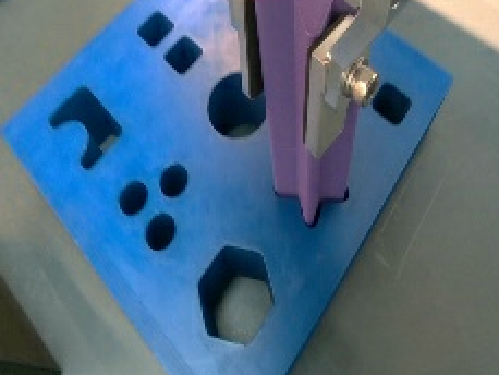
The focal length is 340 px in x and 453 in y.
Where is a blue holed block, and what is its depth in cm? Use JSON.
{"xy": [149, 149], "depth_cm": 22.4}
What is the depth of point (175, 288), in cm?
19.2
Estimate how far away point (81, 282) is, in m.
0.244
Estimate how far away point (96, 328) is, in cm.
23.2
